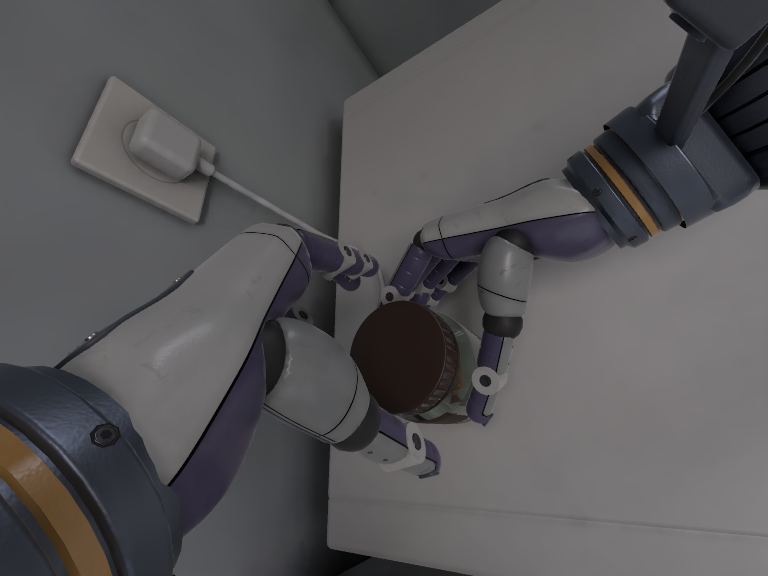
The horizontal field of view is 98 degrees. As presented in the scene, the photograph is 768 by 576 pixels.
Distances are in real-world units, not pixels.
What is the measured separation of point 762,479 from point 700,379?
0.051 m

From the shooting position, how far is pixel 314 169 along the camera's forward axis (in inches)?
17.80

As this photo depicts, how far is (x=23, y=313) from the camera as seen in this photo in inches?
7.27

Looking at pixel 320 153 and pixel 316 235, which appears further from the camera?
pixel 320 153

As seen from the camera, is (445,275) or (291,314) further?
(445,275)

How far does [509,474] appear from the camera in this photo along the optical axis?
0.750 feet

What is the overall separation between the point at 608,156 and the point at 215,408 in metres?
0.189

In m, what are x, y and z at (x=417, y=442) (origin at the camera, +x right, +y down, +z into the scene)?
(0.014, 0.066, 0.144)

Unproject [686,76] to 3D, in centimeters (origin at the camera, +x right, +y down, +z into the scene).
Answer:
(9.8, -6.9, 10.9)

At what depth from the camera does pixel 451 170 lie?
344 mm

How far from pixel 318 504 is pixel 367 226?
0.291 meters

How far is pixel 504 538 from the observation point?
218 millimetres

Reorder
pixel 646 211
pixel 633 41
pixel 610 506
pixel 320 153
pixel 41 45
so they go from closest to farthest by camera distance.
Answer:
pixel 646 211
pixel 610 506
pixel 41 45
pixel 633 41
pixel 320 153

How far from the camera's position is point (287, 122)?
42.6 centimetres

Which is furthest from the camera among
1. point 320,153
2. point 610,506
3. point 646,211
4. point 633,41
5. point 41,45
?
point 320,153

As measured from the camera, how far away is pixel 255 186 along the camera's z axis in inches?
13.92

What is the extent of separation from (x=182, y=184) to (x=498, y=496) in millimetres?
335

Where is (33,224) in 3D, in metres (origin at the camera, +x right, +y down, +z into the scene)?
(-0.206, -0.037, 0.197)

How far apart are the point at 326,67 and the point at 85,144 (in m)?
0.434

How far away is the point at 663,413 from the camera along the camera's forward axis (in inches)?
7.76

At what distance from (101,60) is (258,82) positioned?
174 millimetres

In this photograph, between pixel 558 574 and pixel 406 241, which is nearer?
pixel 558 574

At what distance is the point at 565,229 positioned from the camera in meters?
0.169
